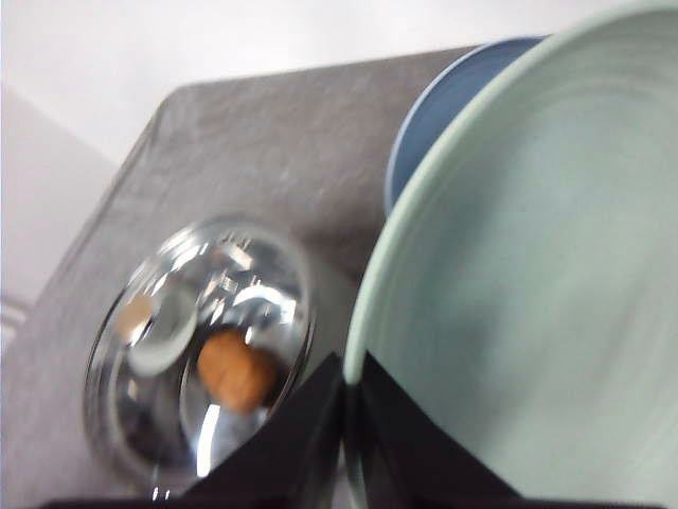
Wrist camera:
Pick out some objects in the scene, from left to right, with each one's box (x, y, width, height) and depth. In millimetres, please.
- stainless steel pot: [84, 217, 272, 282]; 440 mm
- blue plate: [385, 37, 158, 178]; 332 mm

